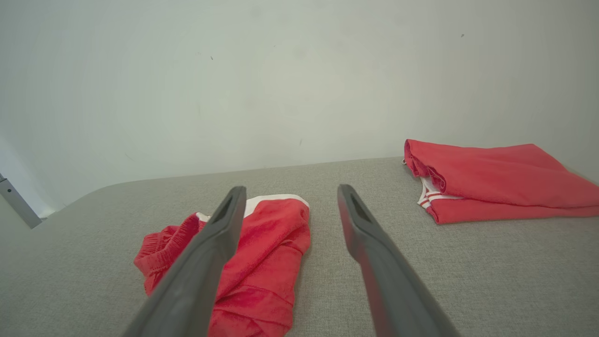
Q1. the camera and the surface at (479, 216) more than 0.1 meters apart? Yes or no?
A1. yes

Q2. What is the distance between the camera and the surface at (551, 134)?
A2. 0.536 meters

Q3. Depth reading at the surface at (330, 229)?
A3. 0.291 meters

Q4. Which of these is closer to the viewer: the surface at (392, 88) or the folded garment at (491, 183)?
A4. the folded garment at (491, 183)

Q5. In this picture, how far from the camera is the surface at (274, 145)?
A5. 0.664 meters

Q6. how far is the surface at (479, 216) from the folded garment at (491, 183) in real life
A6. 0.058 meters

